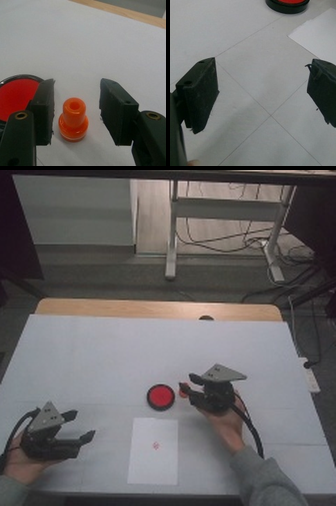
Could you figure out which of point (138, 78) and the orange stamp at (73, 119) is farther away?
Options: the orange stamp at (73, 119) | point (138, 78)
point (138, 78)
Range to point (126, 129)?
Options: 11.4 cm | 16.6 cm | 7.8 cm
7.8 cm
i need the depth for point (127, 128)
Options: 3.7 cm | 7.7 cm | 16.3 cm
7.7 cm
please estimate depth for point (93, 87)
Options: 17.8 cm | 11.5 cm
17.8 cm
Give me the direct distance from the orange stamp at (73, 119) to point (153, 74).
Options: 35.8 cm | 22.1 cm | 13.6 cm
13.6 cm
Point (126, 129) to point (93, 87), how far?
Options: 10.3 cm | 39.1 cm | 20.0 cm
10.3 cm
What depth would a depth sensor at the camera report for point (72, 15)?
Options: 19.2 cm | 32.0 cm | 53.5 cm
32.0 cm
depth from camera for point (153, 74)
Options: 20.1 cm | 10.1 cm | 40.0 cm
20.1 cm
